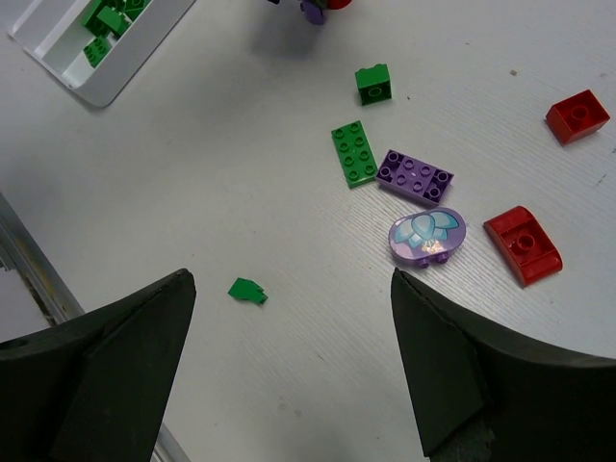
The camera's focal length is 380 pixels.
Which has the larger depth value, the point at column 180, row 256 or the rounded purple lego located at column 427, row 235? The point at column 180, row 256
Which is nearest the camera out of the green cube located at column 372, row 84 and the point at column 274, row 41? The green cube located at column 372, row 84
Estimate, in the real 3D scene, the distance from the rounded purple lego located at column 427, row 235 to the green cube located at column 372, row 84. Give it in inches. 6.2 inches
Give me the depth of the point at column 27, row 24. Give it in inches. 20.5 inches
